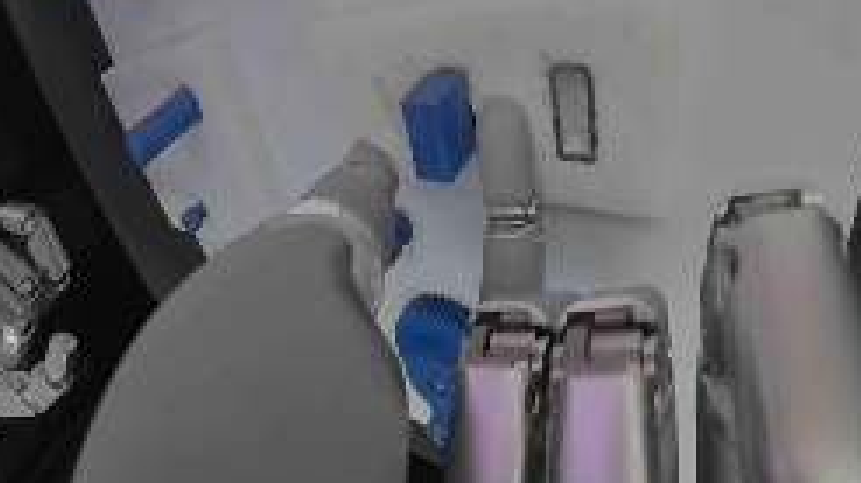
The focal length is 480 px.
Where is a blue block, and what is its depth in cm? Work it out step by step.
Position in the image: (439, 131)
Endpoints: (406, 132), (475, 120)
Span in the image = sqrt((475 - 406)^2 + (132 - 120)^2) = 70 px
Physical span ≈ 1.9 cm
Depth = focal length * physical span / span in the image = 480 * 1.9 / 70 = 13.0 cm
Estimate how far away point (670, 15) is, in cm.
9.1
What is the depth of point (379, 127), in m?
0.15
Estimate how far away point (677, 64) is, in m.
0.10
